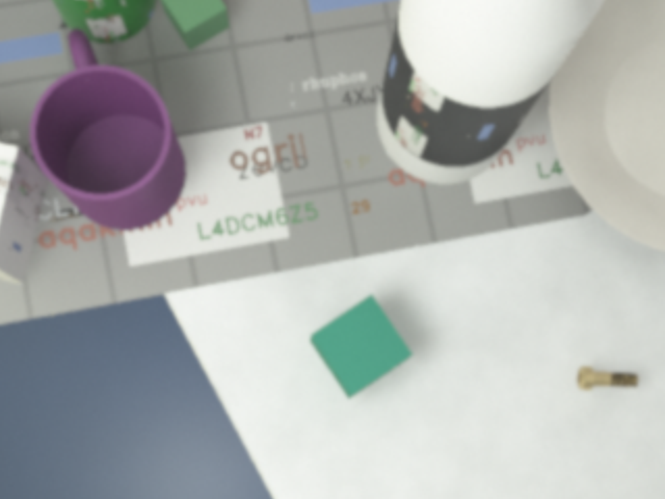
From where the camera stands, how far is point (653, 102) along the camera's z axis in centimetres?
69.2

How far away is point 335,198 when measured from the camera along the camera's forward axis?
26.65 inches

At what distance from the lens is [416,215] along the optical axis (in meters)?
0.677

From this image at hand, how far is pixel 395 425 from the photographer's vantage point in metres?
0.651

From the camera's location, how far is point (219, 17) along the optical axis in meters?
0.673

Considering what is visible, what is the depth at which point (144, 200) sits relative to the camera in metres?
0.616
